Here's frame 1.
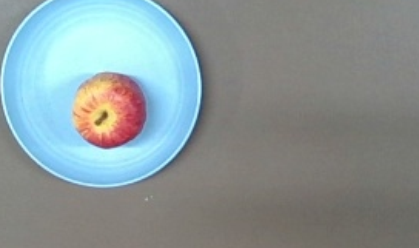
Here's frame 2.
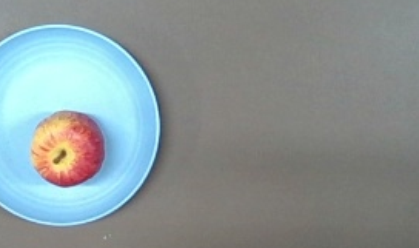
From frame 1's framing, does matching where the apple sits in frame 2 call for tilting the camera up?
yes
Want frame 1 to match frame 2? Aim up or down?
up
